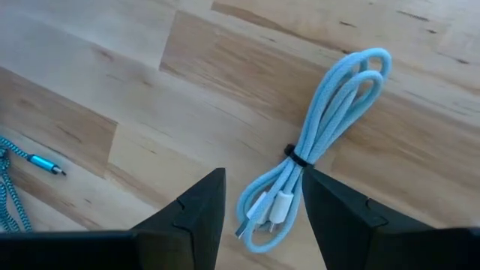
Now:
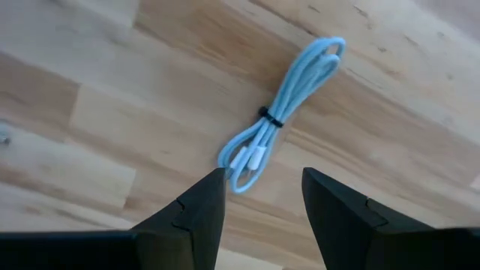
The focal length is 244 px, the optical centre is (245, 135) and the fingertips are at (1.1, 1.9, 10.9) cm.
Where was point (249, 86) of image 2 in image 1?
[274, 121]
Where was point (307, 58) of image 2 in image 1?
[334, 79]
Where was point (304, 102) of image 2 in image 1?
[341, 137]
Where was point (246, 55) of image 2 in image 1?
[268, 86]
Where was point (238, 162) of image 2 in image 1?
[254, 211]
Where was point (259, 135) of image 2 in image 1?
[282, 178]
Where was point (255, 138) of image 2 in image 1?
[277, 182]
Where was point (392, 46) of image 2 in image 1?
[475, 56]
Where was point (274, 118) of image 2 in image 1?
[299, 158]
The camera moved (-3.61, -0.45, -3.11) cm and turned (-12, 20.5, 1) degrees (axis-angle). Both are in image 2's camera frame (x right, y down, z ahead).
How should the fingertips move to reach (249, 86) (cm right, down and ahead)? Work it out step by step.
Match in image 1: (274, 121)
Lens distortion: small
With the camera's turn undone = (274, 121) rotated by (12, -20.5, -1) degrees = (184, 67)
Parallax in x = 184 - 249 = -65 px
Pixels from centre = 184 - 245 = -61 px
Depth = (focal length · move right - pixels from centre · move ahead) / parallax = (244 · (-3.61) - (-61) · (-3.11)) / (-65) = (-880.84 - 189.71) / (-65) = -1070.55 / (-65) = 16.5 cm
Right of the camera = (x - centre x) · depth / focal length = (249 - 245) · 16.5 / 244 = 0.3 cm
Down from the camera = (y - centre y) · depth / focal length = (86 - 135) · 16.5 / 244 = -3.3 cm
Offset = (right, down, depth) - fingertips = (0.3, -3.3, 16.5) - (1.1, 1.9, 10.9) = (-0.8, -5.2, 5.6) cm
Between the fingers? no
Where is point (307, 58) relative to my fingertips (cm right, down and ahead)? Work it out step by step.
Match in image 1: (334, 79)
Lens distortion: small
With the camera's turn undone = (334, 79) rotated by (12, -20.5, -1) degrees = (244, 26)
Parallax in x = 244 - 307 = -63 px
Pixels from centre = 244 - 245 = -1 px
Depth = (focal length · move right - pixels from centre · move ahead) / parallax = (244 · (-3.61) - (-1) · (-3.11)) / (-63) = (-880.84 - 3.11) / (-63) = -883.95 / (-63) = 14.0 cm
Right of the camera = (x - centre x) · depth / focal length = (307 - 245) · 14.0 / 244 = 3.6 cm
Down from the camera = (y - centre y) · depth / focal length = (58 - 135) · 14.0 / 244 = -4.4 cm
Offset = (right, down, depth) - fingertips = (3.6, -4.4, 14.0) - (1.1, 1.9, 10.9) = (2.5, -6.3, 3.1) cm
Between the fingers? no
